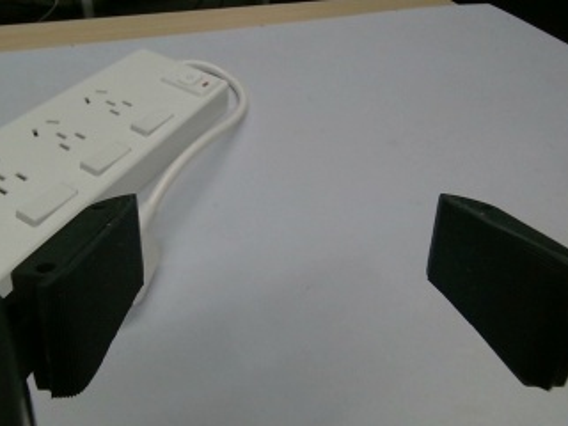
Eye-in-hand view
Operator: Please determine how far apart the spot at pixel 515,391 and the spot at pixel 54,231 are. Answer in centimetres. No need to be exact.
Robot: 25 cm
Operator: closer one? the spot at pixel 293,158 / the spot at pixel 54,231
Robot: the spot at pixel 54,231
Operator: Distance of the spot at pixel 293,158 relative to the spot at pixel 496,387? Answer in centimetres. No need to be exact.
Robot: 19 cm
Operator: Please report the distance between the lens and the spot at pixel 6,173. Answer in centimetres. No need to be exact.
Robot: 20 cm
Operator: Please tell me the depth of the spot at pixel 496,387 as seen from the camera. Answer in centimetres. No need to be exact.
Robot: 20 cm
Operator: Could you check which is nearer to the camera, the spot at pixel 279,291 or the spot at pixel 513,318?
Robot: the spot at pixel 513,318
